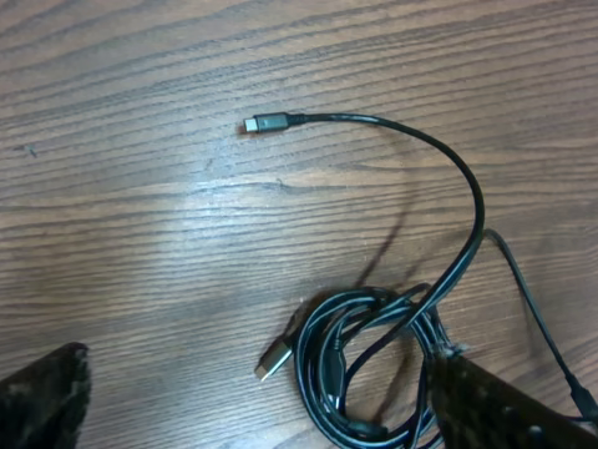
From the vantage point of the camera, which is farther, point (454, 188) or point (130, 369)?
point (454, 188)

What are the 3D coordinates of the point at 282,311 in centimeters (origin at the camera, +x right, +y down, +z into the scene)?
(-1.1, 5.6, 26.2)

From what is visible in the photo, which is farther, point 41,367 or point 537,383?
point 537,383

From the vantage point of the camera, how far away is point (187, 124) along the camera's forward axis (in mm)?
241

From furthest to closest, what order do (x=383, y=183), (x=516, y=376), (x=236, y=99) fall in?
1. (x=516, y=376)
2. (x=383, y=183)
3. (x=236, y=99)

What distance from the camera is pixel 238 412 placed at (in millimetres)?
252

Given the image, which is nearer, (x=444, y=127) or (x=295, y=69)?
(x=295, y=69)

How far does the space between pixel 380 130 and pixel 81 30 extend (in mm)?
197

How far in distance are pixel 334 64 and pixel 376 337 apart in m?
0.189

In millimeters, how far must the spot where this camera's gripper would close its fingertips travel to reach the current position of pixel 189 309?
159

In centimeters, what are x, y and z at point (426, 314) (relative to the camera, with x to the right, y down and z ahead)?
(8.7, 6.2, 28.4)

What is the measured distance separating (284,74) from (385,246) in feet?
0.441

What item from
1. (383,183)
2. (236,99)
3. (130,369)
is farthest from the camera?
(383,183)

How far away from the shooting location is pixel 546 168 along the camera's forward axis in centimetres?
33.8

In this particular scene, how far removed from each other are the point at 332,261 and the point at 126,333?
13.6cm

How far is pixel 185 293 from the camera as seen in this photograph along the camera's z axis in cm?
24.1

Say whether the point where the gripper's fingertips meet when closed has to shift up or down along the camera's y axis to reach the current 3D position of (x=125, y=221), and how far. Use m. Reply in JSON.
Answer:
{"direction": "up", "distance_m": 0.036}

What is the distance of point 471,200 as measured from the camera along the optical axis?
313 mm

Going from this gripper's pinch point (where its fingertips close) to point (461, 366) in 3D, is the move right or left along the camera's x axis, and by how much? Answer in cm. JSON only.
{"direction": "right", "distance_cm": 4.2}

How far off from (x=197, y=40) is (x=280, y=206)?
0.114m

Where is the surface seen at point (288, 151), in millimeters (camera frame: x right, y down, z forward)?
(-7, -47, 263)

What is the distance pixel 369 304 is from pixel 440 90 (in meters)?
0.164

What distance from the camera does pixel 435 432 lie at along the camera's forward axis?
30.1 centimetres

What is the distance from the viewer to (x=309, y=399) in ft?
0.840

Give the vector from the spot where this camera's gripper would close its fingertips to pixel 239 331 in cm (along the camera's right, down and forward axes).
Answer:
(-2.9, 3.3, 15.8)

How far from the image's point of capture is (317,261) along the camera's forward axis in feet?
0.886

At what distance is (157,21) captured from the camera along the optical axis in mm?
235
